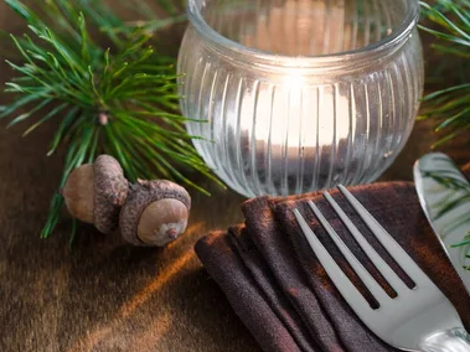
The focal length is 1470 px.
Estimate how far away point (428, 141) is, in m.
0.458
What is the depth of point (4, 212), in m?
0.434
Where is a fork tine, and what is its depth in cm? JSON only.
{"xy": [334, 269], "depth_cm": 38.6}
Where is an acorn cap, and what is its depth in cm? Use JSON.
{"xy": [108, 192], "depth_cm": 40.8}
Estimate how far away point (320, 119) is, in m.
0.405
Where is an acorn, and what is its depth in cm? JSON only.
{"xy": [97, 192], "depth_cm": 40.9}
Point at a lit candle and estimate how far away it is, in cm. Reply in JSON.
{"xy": [295, 133], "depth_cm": 40.8}
